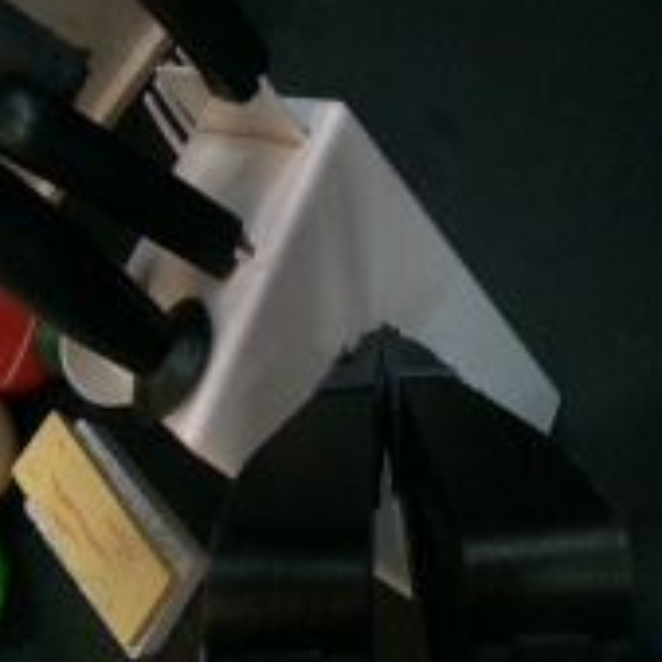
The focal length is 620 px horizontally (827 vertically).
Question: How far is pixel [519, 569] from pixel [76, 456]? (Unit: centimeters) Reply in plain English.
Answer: Roughly 22.1 cm.

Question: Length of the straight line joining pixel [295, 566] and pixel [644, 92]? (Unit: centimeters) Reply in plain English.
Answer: Straight line: 26.9 cm.

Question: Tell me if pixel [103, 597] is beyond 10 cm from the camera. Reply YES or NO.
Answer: YES.

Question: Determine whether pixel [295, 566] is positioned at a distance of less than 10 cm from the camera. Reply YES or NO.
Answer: YES.

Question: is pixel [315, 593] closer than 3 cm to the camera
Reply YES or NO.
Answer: NO.

